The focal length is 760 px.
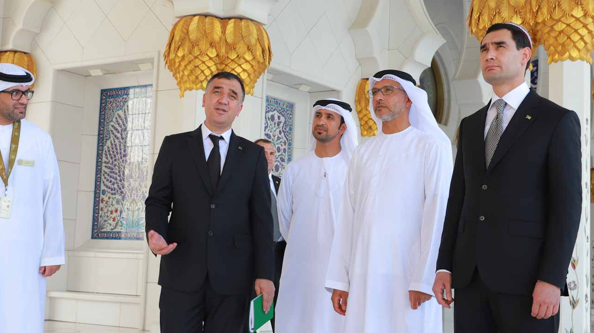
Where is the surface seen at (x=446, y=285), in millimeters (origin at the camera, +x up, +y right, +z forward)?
(-367, 461, 2338)

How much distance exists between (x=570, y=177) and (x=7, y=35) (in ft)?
21.7

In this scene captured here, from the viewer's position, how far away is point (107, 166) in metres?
7.69

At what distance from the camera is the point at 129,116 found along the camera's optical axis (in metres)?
7.57

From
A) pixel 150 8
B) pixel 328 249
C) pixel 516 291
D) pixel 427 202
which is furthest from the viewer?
pixel 150 8

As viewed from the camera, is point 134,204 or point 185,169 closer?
point 185,169

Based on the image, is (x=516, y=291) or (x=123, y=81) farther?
(x=123, y=81)

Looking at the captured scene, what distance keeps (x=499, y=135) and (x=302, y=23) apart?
5.25 metres

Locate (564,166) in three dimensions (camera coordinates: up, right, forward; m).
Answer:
(0.00, 0.77, 2.16)

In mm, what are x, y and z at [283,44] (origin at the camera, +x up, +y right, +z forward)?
(1157, -126, 7165)

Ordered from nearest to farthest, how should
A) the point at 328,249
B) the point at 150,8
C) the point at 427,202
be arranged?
the point at 427,202
the point at 328,249
the point at 150,8

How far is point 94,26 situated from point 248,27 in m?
1.84

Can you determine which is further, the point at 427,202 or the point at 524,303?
the point at 427,202

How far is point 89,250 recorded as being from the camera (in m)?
7.55

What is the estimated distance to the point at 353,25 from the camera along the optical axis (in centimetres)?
794

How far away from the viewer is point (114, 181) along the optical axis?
762cm

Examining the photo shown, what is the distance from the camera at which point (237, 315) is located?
2885 mm

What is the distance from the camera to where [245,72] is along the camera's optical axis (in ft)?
20.9

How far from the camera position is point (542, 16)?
4885mm

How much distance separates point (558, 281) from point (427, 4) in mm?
9093

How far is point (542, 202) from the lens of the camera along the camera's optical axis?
2200 millimetres

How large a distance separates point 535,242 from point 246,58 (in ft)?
14.6

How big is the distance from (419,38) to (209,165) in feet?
17.4
